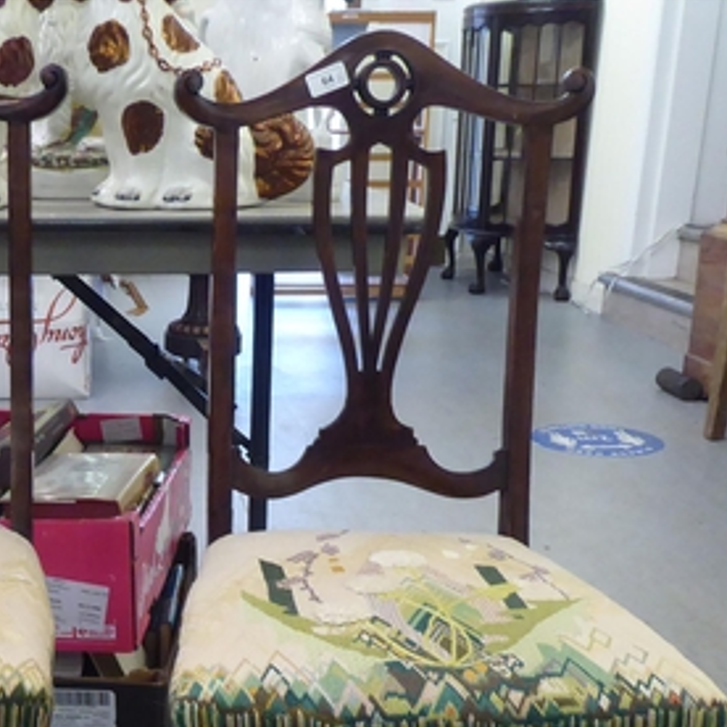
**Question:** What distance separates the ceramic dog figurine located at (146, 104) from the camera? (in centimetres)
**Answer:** 206.4 cm

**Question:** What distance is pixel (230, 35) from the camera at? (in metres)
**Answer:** 2.169 m

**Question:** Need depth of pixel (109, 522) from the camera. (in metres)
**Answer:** 2.038 m

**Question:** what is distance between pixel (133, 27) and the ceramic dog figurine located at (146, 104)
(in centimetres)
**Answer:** 8.3 cm

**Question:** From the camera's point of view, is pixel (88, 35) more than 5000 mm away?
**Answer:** nope

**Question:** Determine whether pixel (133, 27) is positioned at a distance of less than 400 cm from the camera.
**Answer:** yep

